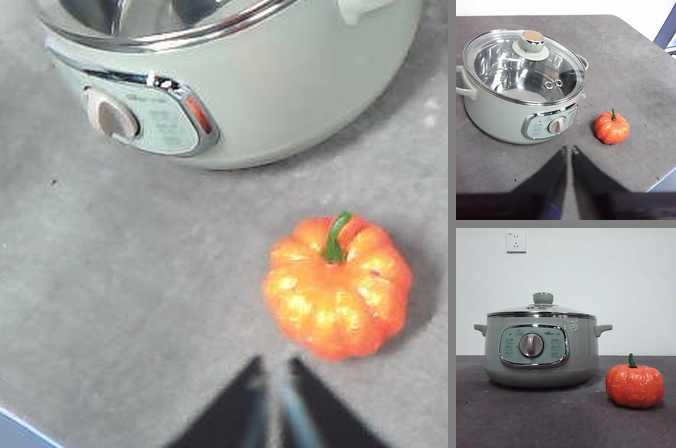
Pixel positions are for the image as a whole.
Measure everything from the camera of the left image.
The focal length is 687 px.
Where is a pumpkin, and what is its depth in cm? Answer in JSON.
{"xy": [337, 288], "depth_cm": 36.5}
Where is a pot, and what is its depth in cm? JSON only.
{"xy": [263, 72], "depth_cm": 38.1}
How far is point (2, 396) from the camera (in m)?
0.449
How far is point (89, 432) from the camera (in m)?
0.421
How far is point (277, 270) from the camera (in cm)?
38.5
